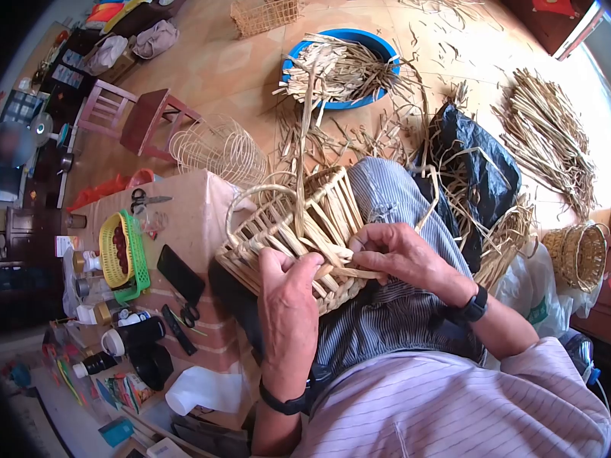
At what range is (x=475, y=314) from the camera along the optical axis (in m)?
0.245

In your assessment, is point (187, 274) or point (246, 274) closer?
point (246, 274)

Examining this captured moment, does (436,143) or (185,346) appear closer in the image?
(185,346)

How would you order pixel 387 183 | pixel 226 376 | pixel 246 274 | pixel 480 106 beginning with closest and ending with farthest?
pixel 246 274 → pixel 387 183 → pixel 226 376 → pixel 480 106

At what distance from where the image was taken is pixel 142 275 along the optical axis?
1.690ft

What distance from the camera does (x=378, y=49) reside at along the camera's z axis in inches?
28.59

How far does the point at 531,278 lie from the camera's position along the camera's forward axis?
0.580 metres

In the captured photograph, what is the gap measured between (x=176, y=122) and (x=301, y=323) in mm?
1077

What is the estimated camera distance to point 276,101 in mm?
947

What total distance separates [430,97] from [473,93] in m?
0.225

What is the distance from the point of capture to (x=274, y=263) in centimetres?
27.4

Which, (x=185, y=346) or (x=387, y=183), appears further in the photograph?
(x=185, y=346)

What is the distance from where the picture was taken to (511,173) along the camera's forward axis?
58.2 cm

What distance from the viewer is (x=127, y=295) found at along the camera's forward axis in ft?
1.703

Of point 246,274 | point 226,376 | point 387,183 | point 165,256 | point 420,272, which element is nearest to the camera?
point 420,272

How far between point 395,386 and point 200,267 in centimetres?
45.5

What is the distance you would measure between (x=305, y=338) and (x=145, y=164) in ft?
4.697

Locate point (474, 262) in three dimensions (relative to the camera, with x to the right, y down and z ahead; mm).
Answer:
(561, 111, 630)

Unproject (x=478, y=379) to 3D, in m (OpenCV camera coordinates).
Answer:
(0.217, 0.193, 0.189)

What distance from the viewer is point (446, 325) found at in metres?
0.272

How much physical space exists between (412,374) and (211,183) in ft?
1.795

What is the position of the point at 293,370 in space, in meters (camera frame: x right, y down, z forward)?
(-0.016, 0.165, 0.237)

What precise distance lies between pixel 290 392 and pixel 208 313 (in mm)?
342
